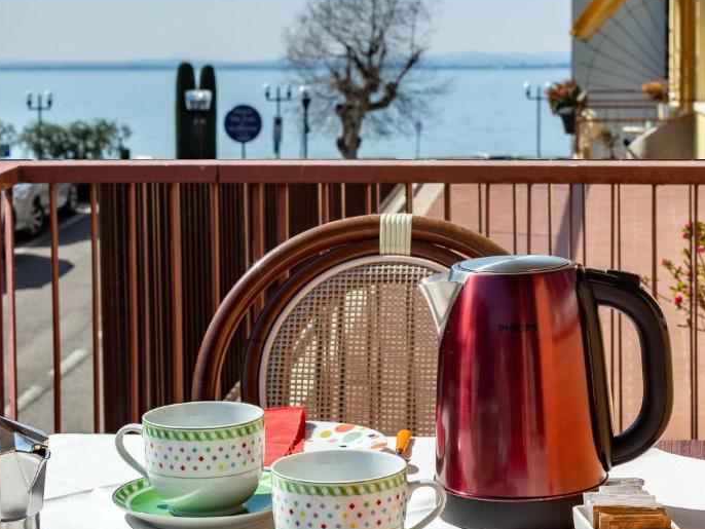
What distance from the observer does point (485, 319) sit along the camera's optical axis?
1.49 m

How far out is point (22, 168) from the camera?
3.64 metres

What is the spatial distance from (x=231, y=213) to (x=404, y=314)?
835cm

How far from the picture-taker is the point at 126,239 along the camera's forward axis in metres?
7.97

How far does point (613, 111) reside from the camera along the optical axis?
977 inches

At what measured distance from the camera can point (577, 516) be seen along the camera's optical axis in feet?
4.53

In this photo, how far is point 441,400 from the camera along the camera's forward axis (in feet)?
5.02

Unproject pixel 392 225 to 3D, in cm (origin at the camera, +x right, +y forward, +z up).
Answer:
(6, 226, 6)

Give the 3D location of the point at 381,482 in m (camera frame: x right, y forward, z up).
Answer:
(0.03, 1.31, -0.20)

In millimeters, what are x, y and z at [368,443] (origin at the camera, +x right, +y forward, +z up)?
(20, 1782, -229)

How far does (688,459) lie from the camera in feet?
5.84

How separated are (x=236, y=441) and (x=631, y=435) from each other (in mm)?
433

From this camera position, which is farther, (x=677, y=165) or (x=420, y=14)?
(x=420, y=14)

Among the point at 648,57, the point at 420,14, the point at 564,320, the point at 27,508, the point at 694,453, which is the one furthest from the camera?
the point at 420,14

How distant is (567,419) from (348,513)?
32cm

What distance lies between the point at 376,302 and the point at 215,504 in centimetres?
76

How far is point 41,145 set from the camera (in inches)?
1767

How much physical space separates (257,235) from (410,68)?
49.4 meters

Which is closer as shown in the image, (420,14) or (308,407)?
(308,407)

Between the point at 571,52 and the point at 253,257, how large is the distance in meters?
23.1

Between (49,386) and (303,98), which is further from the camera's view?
(303,98)

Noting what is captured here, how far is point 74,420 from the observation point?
13.5 m

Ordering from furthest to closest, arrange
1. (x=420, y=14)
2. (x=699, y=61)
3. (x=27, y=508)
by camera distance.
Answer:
(x=420, y=14)
(x=699, y=61)
(x=27, y=508)
